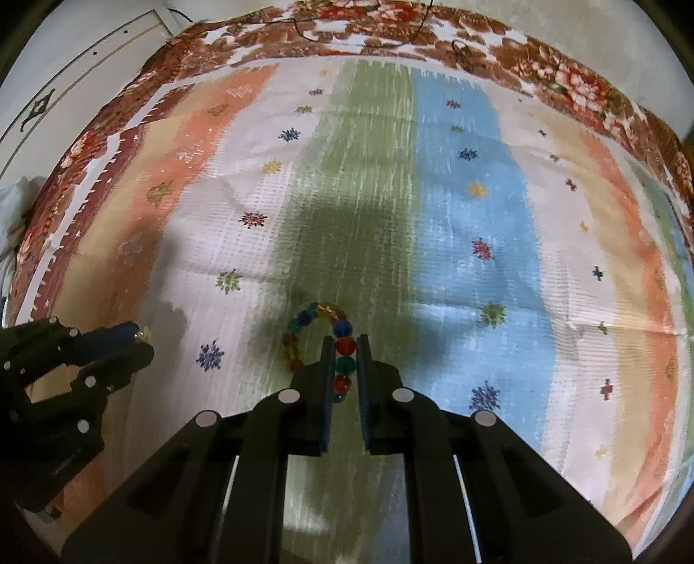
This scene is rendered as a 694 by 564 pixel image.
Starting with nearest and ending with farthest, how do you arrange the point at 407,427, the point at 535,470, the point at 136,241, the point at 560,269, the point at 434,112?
1. the point at 535,470
2. the point at 407,427
3. the point at 560,269
4. the point at 136,241
5. the point at 434,112

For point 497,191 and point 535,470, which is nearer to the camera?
point 535,470

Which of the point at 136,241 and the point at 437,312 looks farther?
the point at 136,241

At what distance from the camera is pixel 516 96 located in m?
0.32

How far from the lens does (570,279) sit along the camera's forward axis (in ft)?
0.58

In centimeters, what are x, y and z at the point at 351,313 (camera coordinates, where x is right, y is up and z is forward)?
(0.3, -2.1, 17.6)

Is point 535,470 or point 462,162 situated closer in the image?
point 535,470

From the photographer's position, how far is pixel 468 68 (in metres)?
0.35

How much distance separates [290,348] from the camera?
0.17 m

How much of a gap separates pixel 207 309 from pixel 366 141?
215mm

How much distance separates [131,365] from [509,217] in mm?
306

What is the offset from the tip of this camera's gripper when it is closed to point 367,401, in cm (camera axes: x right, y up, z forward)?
(0.5, -0.2, -5.1)

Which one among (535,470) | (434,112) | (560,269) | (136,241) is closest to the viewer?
(535,470)

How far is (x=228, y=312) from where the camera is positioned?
0.18 metres

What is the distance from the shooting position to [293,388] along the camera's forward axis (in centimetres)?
8.5

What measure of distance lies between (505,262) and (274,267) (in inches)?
7.11

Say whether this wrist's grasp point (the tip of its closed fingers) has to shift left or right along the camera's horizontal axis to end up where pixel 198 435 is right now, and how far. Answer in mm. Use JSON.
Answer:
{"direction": "left", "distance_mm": 43}

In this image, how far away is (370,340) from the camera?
16.8 cm

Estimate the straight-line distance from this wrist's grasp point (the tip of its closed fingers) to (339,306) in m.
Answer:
0.05

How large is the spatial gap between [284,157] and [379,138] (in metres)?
0.10

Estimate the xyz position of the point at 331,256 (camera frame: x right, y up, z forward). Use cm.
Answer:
(-1.1, 1.8, 19.4)

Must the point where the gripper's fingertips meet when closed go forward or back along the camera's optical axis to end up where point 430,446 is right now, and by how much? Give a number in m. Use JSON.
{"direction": "back", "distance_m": 0.073}

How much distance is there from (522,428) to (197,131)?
45.8 centimetres

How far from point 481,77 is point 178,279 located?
0.56 m

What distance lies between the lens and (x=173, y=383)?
0.15m

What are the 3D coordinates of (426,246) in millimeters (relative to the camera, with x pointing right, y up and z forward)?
(60, 26, 195)

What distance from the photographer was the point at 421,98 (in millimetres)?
285
